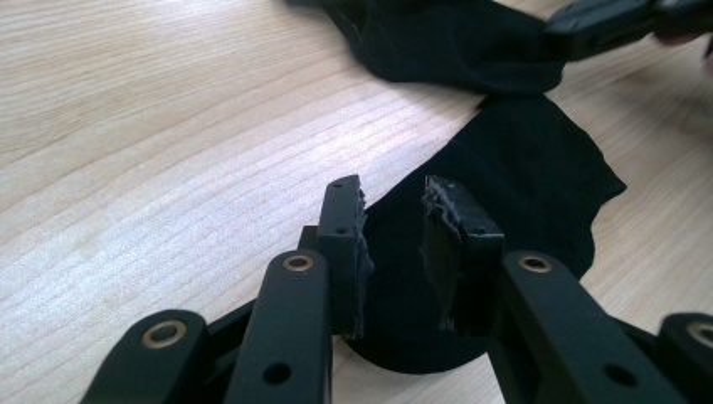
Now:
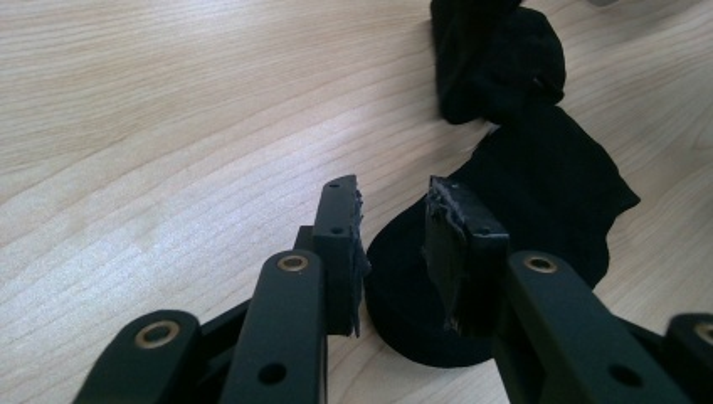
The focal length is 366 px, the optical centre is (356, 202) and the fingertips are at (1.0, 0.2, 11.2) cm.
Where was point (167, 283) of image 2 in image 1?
[112, 293]
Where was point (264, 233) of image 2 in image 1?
[222, 234]
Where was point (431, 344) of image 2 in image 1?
[403, 349]
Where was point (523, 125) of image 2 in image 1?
[504, 111]
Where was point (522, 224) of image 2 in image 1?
[503, 216]
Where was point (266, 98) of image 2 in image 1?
[224, 90]
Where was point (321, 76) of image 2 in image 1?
[285, 65]
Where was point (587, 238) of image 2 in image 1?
[571, 228]
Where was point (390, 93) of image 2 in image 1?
[359, 82]
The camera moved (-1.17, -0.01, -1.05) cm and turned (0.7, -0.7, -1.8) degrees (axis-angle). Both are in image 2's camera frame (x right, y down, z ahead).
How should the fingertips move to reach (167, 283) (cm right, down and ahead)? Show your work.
In image 1: (112, 293)
Lens distortion: small
Without the rotation = (112, 293) rotated by (-0.7, 0.7, 1.8) degrees = (115, 289)
Shift in x = 115 - 167 = -52 px
Pixels from centre = 115 - 356 = -241 px
Depth = (focal length × move right - pixels from centre × move ahead) / shift = (366 × (-1.17) - (-241) × (-1.05)) / (-52) = (-428.22 - 253.05) / (-52) = -681.27 / (-52) = 13.1 cm
Right of the camera = (x - centre x) × depth / focal length = (167 - 356) × 13.1 / 366 = -6.8 cm
Down from the camera = (y - centre y) × depth / focal length = (283 - 202) × 13.1 / 366 = 2.9 cm
Offset = (right, down, depth) - fingertips = (-6.8, 2.9, 13.1) - (1.0, 0.2, 11.2) = (-7.8, 2.7, 1.9) cm
Between the fingers? no
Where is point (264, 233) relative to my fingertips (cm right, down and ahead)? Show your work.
In image 1: (222, 234)
Lens distortion: small
Without the rotation = (222, 234) rotated by (-0.7, 0.7, 1.8) degrees = (226, 234)
Shift in x = 226 - 264 = -38 px
Pixels from centre = 226 - 356 = -130 px
Depth = (focal length × move right - pixels from centre × move ahead) / shift = (366 × (-1.17) - (-130) × (-1.05)) / (-38) = (-428.22 - 136.5) / (-38) = -564.72 / (-38) = 14.9 cm
Right of the camera = (x - centre x) × depth / focal length = (264 - 356) × 14.9 / 366 = -3.7 cm
Down from the camera = (y - centre y) × depth / focal length = (233 - 202) × 14.9 / 366 = 1.3 cm
Offset = (right, down, depth) - fingertips = (-3.7, 1.3, 14.9) - (1.0, 0.2, 11.2) = (-4.7, 1.1, 3.7) cm
Between the fingers? no
